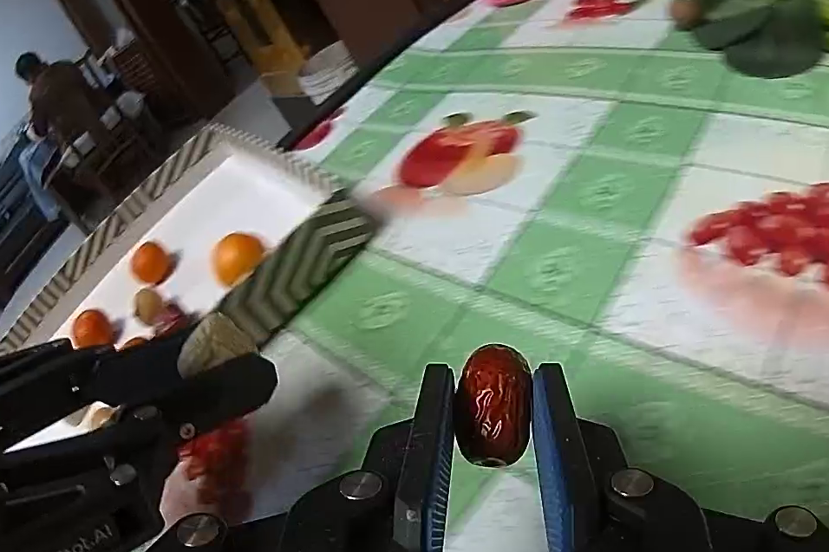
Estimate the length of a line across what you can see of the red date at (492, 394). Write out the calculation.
Real span: about 2.8 cm
Edge pixels: (489, 466), (495, 344)
Apparent span = sqrt((495 - 489)^2 + (466 - 344)^2) = 122 px
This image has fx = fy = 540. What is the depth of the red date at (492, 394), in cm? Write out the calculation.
Depth = focal length * real span / apparent span = 540 * 2.8 / 122 = 12.4 cm
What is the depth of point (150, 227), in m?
0.386
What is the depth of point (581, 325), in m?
0.201
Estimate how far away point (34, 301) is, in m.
0.321
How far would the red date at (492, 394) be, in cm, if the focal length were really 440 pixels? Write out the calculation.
Depth = focal length * real span / apparent span = 440 * 2.8 / 122 = 10.1 cm
